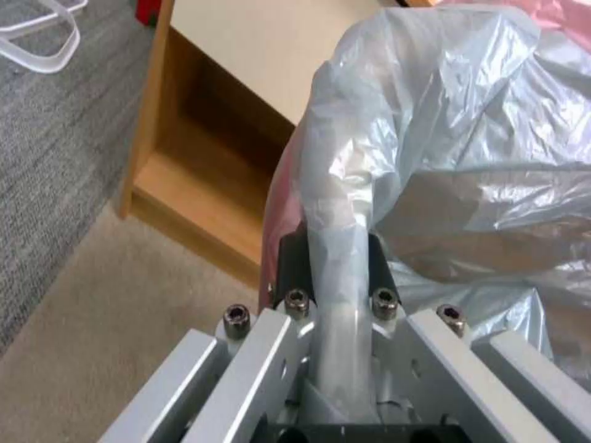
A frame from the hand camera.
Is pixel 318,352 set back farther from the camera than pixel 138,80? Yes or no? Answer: no
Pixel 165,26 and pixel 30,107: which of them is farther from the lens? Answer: pixel 30,107
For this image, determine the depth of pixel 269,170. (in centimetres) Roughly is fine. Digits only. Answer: 66
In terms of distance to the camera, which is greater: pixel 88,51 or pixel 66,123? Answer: pixel 88,51
